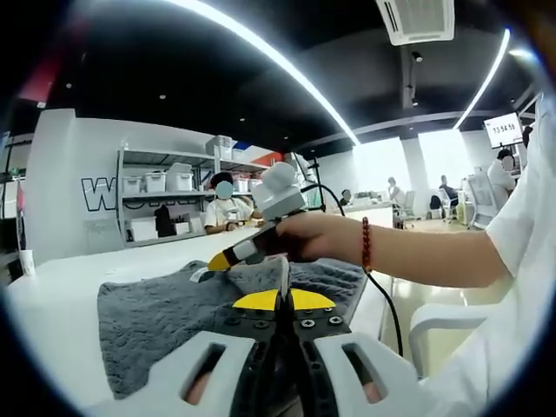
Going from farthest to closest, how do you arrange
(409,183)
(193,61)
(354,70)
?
(409,183) > (354,70) > (193,61)

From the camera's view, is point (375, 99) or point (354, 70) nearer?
point (354, 70)

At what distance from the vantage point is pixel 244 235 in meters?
1.030

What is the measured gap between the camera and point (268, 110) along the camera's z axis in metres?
3.180

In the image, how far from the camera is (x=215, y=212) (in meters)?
1.771

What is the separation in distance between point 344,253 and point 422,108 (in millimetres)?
5264

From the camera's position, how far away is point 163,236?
2126 mm

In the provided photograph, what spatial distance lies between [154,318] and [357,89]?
12.989 ft

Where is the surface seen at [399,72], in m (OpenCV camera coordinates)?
(2.153, -2.466, 2.115)

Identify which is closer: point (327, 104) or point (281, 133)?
point (327, 104)

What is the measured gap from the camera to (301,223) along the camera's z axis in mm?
234

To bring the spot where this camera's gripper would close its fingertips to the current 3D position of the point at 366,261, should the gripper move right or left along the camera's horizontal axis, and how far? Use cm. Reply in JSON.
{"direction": "right", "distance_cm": 10.3}

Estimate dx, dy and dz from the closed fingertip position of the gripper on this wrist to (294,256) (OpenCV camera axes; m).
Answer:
(0.022, 0.020, 0.136)

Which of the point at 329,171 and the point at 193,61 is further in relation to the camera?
the point at 329,171

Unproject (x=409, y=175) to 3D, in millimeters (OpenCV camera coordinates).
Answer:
(3883, -999, 4492)

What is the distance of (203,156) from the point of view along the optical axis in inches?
100.49

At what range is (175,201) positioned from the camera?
2.698 metres

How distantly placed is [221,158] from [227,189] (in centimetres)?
120.3

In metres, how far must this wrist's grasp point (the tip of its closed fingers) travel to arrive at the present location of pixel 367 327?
0.101

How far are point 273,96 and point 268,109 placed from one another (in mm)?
392

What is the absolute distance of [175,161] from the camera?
7.951ft

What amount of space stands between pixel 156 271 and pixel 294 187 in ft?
1.294

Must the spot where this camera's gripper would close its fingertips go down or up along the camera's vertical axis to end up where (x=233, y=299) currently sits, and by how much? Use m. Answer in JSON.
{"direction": "down", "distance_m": 0.068}

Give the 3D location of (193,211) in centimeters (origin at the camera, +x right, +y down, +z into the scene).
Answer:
(-151.7, 5.8, 294.2)

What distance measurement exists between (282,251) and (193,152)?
338.1 centimetres

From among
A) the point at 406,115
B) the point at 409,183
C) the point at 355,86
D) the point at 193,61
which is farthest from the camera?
the point at 409,183

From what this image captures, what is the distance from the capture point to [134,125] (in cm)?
203.0
